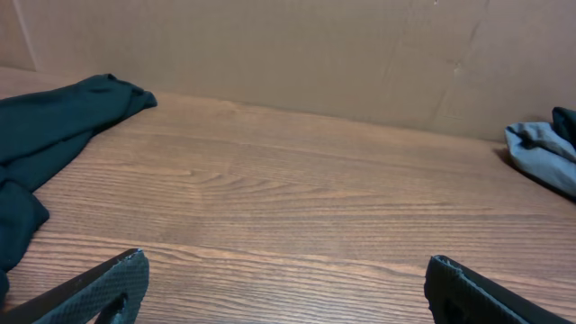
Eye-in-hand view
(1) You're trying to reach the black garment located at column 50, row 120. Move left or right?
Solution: left
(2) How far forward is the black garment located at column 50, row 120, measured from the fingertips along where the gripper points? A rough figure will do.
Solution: approx. 29 cm
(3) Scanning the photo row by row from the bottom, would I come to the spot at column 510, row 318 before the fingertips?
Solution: yes
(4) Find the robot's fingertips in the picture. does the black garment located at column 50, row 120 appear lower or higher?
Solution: higher
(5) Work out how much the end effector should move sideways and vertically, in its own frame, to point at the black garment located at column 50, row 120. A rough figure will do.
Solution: left: 31 cm / down: 4 cm
